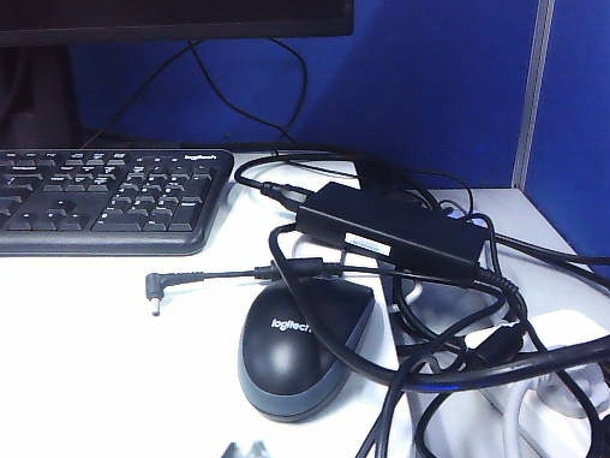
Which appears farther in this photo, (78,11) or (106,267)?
(78,11)

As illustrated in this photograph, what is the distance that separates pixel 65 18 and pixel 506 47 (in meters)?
0.434

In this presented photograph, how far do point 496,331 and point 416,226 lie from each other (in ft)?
0.334

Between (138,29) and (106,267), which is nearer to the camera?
(106,267)

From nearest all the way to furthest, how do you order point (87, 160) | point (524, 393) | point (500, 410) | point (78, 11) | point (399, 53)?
1. point (524, 393)
2. point (500, 410)
3. point (78, 11)
4. point (87, 160)
5. point (399, 53)

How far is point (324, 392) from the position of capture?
0.823 ft

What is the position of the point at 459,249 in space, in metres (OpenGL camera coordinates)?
(0.107, -0.014, -0.380)

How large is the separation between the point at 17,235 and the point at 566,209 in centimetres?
49.2

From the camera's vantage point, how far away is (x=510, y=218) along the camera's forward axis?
0.593 m

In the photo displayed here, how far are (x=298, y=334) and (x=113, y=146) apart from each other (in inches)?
16.50

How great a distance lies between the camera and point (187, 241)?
39.6 cm

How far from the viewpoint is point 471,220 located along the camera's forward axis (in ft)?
1.782

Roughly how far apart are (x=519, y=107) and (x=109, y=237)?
1.520ft

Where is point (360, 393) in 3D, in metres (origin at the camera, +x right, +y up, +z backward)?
(0.027, -0.081, -0.268)

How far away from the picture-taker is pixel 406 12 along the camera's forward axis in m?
0.574

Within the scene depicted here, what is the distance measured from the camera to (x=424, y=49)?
23.26 inches

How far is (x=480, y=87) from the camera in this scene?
60.9 centimetres

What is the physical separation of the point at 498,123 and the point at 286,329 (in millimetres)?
464

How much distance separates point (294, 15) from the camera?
1.449 feet

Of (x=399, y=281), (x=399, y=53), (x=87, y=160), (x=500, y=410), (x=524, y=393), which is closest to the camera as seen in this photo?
(x=524, y=393)

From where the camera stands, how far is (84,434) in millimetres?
251

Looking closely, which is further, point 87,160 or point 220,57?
point 220,57

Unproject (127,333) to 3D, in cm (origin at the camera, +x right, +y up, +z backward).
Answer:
(-10.4, -6.1, -31.7)
